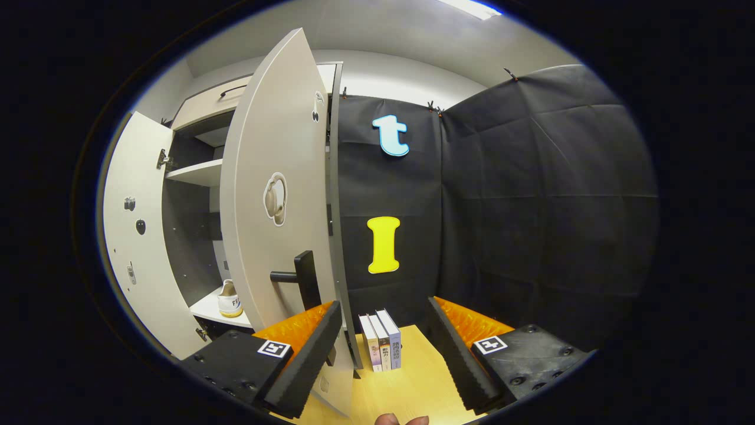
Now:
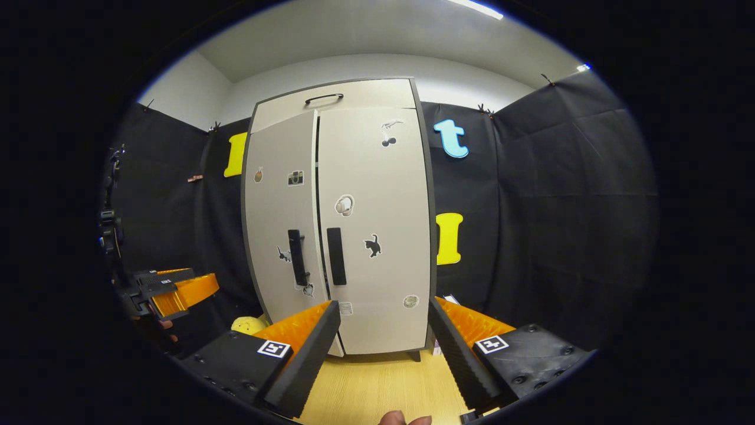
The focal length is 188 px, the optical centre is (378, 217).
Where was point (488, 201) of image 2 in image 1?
[429, 204]
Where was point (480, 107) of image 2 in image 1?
[429, 104]
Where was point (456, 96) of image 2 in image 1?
[404, 92]
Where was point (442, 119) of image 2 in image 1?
[384, 114]
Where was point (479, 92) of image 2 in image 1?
[430, 89]
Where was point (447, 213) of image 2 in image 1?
[381, 217]
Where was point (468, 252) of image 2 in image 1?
[407, 260]
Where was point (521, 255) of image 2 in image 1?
[468, 261]
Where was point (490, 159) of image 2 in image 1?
[434, 159]
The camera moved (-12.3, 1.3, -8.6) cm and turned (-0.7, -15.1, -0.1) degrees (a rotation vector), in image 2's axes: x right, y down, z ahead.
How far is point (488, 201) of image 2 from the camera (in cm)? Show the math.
Match in image 1: (429, 204)
Lens distortion: too large to triangulate
Estimated depth: about 100.4 cm
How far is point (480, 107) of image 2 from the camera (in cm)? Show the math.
Match in image 1: (429, 104)
Lens distortion: too large to triangulate
Estimated depth: about 99.8 cm
